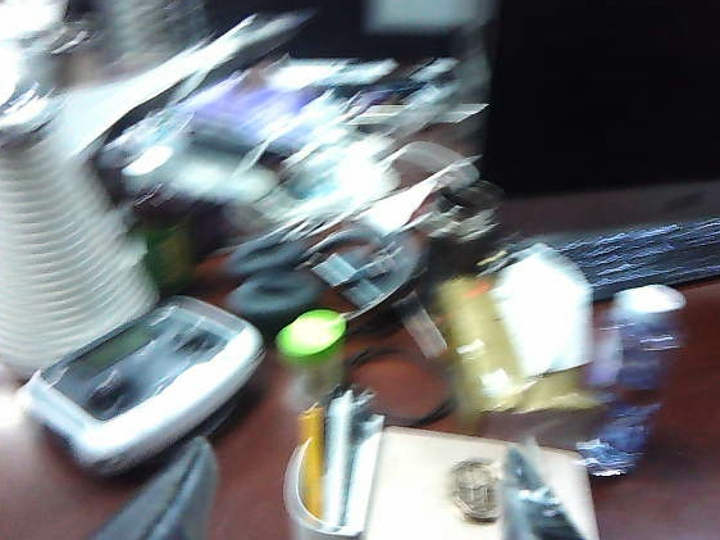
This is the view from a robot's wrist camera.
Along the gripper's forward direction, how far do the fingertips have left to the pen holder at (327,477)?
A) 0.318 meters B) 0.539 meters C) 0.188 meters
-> C) 0.188 meters
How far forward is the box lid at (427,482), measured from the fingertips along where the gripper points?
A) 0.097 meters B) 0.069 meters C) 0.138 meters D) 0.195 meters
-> D) 0.195 meters
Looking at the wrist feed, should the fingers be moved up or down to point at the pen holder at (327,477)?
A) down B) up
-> A) down
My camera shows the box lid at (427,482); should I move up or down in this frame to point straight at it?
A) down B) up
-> A) down
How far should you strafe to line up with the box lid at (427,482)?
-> Right 0.018 meters.
